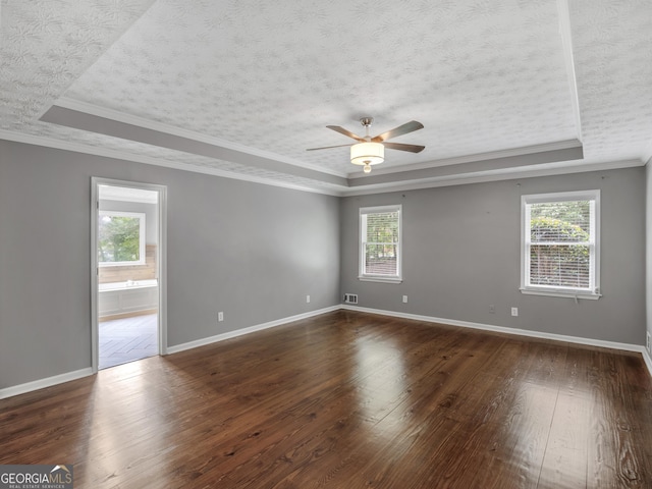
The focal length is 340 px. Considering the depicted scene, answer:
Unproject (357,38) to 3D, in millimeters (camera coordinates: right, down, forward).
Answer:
(192, -1276, 2107)

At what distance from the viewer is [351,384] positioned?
3447mm

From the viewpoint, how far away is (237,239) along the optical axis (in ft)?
17.3

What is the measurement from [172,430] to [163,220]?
264 centimetres

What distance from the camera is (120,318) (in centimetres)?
661

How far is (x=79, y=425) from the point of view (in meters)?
2.66

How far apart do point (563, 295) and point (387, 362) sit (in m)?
2.86

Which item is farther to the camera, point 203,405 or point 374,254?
point 374,254

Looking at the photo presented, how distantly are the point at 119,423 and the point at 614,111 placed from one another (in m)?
4.62

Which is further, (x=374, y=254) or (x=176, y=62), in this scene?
(x=374, y=254)

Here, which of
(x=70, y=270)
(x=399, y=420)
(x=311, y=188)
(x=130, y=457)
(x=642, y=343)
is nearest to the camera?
(x=130, y=457)

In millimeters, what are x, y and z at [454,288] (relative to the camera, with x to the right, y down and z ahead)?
(2208, 759, 5840)

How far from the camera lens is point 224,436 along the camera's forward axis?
2.52 m

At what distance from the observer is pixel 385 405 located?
2.99m

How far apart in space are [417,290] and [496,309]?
52.6 inches

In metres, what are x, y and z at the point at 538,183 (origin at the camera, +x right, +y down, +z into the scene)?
(3.15, -0.90, 5.06)

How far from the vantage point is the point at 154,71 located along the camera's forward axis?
8.22ft

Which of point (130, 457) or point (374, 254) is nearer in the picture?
point (130, 457)

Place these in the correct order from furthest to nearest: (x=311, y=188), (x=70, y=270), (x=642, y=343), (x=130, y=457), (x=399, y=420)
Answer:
(x=311, y=188)
(x=642, y=343)
(x=70, y=270)
(x=399, y=420)
(x=130, y=457)

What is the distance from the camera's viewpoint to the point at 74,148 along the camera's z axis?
11.7 ft

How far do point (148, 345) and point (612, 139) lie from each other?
6121mm

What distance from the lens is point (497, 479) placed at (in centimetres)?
206

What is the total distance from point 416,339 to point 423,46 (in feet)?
12.9
